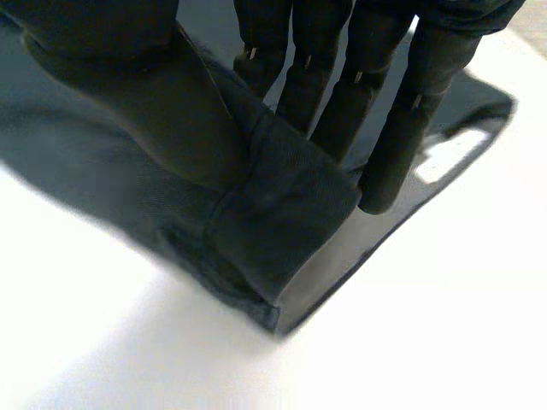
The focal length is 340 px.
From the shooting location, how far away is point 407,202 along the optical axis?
269mm

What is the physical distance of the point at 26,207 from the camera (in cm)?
20.5

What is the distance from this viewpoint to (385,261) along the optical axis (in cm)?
24.3

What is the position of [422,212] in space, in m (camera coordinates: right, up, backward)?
(0.121, -0.008, -0.267)

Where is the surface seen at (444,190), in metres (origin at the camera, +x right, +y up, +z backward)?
(0.147, 0.010, -0.284)

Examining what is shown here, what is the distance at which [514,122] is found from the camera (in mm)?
379

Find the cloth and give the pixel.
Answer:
(282, 213)

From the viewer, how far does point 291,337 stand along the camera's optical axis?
0.212m

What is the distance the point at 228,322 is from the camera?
20.8cm

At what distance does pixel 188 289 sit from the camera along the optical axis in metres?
0.209

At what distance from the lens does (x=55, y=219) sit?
207mm
